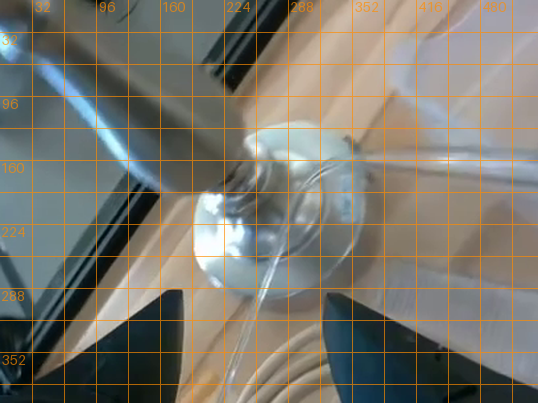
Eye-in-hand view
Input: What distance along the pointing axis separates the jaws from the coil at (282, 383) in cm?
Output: About 14 centimetres.
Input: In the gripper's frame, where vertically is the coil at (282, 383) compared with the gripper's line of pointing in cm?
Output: 13 centimetres down.
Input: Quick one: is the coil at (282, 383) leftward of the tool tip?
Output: No.
